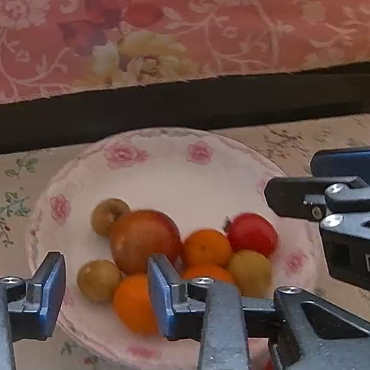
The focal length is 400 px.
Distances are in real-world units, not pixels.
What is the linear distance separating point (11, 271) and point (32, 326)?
164 millimetres

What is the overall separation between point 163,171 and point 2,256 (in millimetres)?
131

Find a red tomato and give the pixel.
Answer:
(252, 234)

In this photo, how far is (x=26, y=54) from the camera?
27.0cm

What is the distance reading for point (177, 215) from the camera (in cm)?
28.2

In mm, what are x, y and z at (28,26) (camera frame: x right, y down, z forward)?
(-111, -117, 260)

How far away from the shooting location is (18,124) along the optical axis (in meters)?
0.299

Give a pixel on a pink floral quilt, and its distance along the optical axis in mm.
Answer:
(110, 22), 277 mm

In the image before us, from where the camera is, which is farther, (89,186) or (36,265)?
(89,186)

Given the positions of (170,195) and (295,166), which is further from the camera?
(295,166)

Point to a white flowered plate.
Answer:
[163,151]

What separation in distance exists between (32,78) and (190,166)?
0.137 m

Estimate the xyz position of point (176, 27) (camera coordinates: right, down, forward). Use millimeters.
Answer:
(-3, -120, 292)

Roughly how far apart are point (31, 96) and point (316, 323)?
0.264 metres

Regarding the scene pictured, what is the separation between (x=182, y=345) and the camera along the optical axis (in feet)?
0.696

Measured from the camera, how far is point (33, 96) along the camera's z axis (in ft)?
0.935

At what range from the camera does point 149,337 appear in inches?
8.45

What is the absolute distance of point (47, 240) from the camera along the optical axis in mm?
235

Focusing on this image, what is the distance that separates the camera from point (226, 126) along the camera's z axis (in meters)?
0.358

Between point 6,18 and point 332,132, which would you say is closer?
point 6,18

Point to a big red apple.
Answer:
(145, 240)
